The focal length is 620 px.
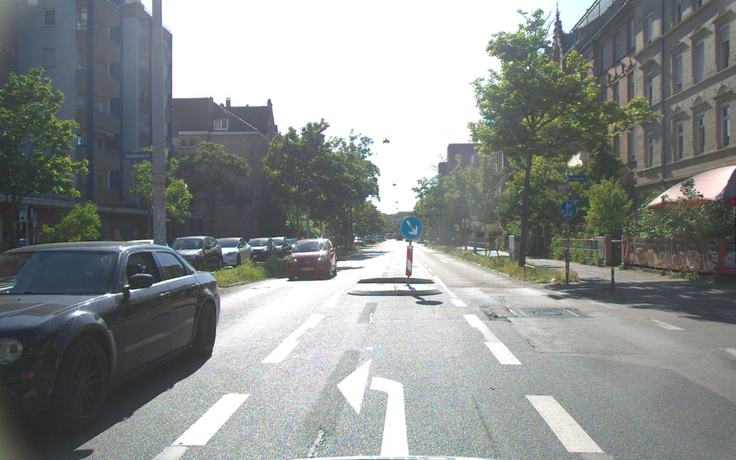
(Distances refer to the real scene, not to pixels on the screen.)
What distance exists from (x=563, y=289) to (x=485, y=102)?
457 inches

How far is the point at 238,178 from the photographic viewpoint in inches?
2867

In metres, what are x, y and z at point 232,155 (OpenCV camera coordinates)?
(-16.66, -7.98, 72.82)

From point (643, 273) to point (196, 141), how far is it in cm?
5965

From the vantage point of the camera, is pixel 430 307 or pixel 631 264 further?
pixel 631 264

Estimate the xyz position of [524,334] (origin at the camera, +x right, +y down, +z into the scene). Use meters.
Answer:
(2.28, 1.57, 9.38)

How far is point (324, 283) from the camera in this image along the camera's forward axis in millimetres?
20018

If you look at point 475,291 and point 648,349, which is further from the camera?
point 475,291

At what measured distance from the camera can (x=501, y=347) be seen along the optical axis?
8.24m

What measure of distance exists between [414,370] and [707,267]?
15.8 metres

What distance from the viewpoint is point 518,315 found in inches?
455

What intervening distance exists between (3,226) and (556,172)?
3837 cm

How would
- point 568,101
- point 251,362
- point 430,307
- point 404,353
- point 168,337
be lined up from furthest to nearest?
point 568,101
point 430,307
point 404,353
point 251,362
point 168,337

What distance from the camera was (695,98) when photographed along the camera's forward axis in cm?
3220

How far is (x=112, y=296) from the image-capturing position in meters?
5.78

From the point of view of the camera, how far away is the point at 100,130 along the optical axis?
153ft

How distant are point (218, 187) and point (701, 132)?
44.0 m

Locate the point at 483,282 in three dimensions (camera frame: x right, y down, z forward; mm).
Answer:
(3620, 1771, 20400)

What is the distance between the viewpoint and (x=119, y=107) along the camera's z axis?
49.8 meters

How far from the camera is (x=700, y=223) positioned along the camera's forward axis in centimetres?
1968

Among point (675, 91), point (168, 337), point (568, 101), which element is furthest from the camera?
point (675, 91)

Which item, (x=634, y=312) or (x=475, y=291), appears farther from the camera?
(x=475, y=291)

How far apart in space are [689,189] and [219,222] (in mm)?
59691
